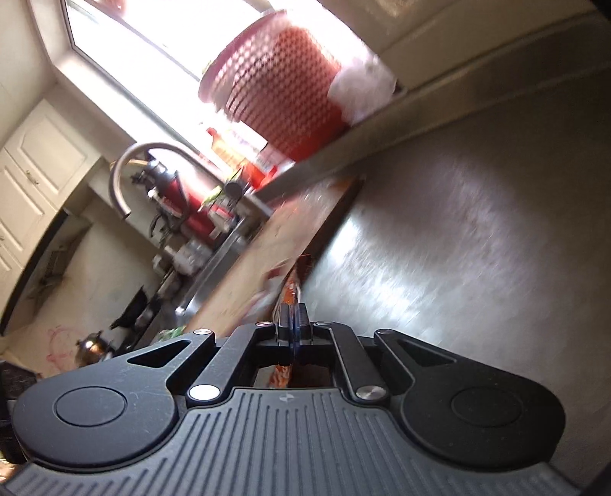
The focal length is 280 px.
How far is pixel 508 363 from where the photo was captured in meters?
0.095

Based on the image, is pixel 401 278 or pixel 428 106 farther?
pixel 428 106

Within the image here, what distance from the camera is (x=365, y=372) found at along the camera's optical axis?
6.5 cm

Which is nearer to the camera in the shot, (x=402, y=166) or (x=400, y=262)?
(x=400, y=262)

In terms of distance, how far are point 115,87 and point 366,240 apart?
1.485 meters

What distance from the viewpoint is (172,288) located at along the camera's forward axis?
3.692ft

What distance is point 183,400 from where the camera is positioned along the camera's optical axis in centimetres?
5.5

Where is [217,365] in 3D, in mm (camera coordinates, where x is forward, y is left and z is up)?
(68, 21, -31)

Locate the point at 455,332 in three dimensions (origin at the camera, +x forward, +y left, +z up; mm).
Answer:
(131, -89, -46)

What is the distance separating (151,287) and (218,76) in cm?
152.6

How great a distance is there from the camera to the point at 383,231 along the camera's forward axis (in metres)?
0.257

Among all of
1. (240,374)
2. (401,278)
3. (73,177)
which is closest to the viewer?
(240,374)

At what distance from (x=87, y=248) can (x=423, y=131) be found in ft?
6.149

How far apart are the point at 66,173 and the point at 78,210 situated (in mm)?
284

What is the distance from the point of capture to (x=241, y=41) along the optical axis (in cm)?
34.8

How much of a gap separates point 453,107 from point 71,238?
6.211 ft

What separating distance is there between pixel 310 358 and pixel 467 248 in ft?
0.447

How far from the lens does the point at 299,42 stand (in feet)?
1.187

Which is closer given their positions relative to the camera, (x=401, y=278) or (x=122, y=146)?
(x=401, y=278)

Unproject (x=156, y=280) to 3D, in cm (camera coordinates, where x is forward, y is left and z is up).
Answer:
(161.3, 86.4, -19.9)

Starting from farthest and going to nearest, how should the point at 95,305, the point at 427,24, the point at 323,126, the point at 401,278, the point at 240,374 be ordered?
the point at 95,305 → the point at 323,126 → the point at 427,24 → the point at 401,278 → the point at 240,374

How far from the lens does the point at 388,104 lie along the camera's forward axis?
15.09 inches

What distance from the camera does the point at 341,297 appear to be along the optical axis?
0.241m
